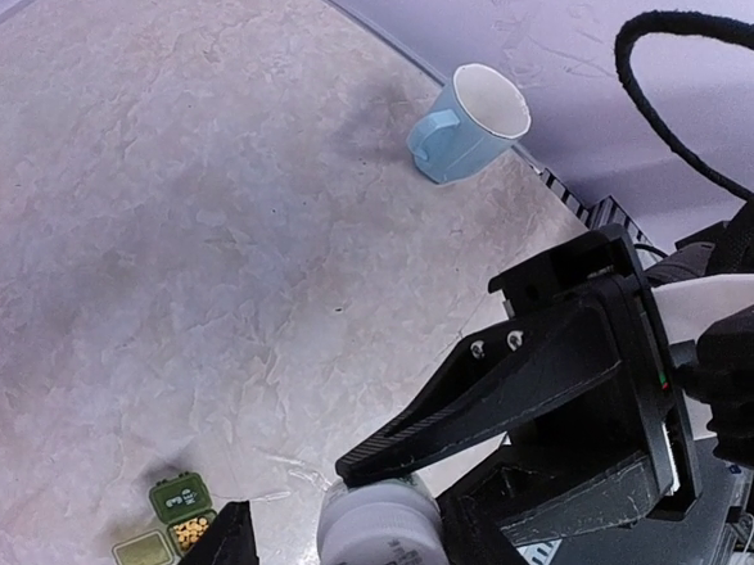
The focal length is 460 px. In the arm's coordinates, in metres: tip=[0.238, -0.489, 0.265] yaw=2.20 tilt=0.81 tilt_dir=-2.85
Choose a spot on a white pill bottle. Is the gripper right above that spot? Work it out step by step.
White pill bottle: at (382, 552)
Spot straight below the gripper: (349, 520)
Gap right in the picture: about -0.001 m
Gap up in the picture: about -0.002 m
Picture right, in the arm's axes = (cos(yaw), sin(yaw)) = (cos(2.20), sin(2.20)) = (-0.589, 0.808)
Picture up, in the arm's axes = (-sin(yaw), cos(yaw)) = (-0.808, -0.589)
Move = gap right * picture right + gap up * picture up = -0.001 * (-0.589, 0.808) + (-0.002) * (-0.808, -0.589) = (0.002, 0.000) m
New position = tip + move = (0.238, -0.489) + (0.002, 0.000) = (0.240, -0.489) m
Distance to move = sqrt(0.002^2 + 0.000^2) = 0.002 m
Lined up (within 0.02 m)? 0.002 < 0.02, so yes
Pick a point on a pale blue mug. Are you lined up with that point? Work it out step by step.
Pale blue mug: at (478, 140)
Spot straight below the gripper: (349, 520)
Gap right in the picture: about 0.176 m
Gap up in the picture: about 0.252 m
Picture right, in the arm's axes = (cos(yaw), sin(yaw)) = (cos(2.20), sin(2.20)) = (-0.589, 0.808)
Picture up, in the arm's axes = (-sin(yaw), cos(yaw)) = (-0.808, -0.589)
Move = gap right * picture right + gap up * picture up = 0.176 * (-0.589, 0.808) + 0.252 * (-0.808, -0.589) = (-0.307, -0.006) m
New position = tip + move = (0.238, -0.489) + (-0.307, -0.006) = (-0.069, -0.495) m
Distance to move = sqrt((-0.307)^2 + (-0.006)^2) = 0.307 m
Lined up (within 0.02 m)? 0.307 >= 0.02, so no
